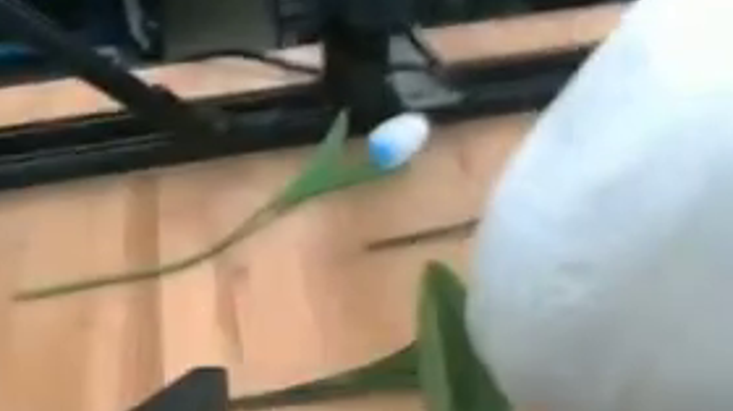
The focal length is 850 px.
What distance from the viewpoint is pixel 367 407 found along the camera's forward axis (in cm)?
46.8

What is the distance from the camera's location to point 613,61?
0.082 metres

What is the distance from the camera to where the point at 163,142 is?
68.0 centimetres

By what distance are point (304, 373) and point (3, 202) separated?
1.006ft

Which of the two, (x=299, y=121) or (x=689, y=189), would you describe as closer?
(x=689, y=189)

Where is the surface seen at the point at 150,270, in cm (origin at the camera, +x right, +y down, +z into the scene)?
(-14.8, 4.5, 57.2)

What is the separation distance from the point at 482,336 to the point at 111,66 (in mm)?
603

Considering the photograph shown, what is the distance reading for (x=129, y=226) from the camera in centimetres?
61.4

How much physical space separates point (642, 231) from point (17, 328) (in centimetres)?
52.4

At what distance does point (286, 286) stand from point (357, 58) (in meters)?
0.205

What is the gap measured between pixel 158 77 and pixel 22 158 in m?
0.182

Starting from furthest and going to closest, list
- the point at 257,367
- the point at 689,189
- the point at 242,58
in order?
the point at 242,58 > the point at 257,367 > the point at 689,189

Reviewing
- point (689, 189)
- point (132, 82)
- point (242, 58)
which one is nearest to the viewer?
point (689, 189)

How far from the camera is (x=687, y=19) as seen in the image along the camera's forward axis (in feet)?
0.260

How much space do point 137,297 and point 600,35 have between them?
51.1cm

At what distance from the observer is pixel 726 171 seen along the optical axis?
72mm

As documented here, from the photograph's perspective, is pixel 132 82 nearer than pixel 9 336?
No

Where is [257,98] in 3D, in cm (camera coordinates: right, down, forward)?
(-9.4, -9.0, 72.4)

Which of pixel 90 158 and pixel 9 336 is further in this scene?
pixel 90 158

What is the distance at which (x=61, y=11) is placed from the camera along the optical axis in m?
2.663

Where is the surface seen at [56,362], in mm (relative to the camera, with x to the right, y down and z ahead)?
(-189, 96, 503)

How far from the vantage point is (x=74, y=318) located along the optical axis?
535mm

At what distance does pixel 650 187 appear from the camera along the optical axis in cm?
7.5
